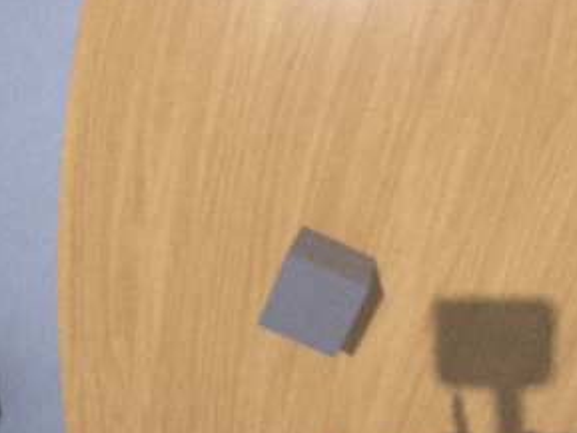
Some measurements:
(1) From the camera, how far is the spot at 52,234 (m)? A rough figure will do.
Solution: 1.34 m
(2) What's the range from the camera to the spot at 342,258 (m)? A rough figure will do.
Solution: 0.28 m
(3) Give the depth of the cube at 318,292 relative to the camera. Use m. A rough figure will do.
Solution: 0.27 m
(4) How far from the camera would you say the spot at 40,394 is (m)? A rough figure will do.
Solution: 1.51 m
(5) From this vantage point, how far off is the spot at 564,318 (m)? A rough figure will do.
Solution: 0.29 m
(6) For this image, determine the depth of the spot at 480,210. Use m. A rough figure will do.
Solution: 0.28 m
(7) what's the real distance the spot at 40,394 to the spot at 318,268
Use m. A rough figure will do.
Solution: 1.54 m
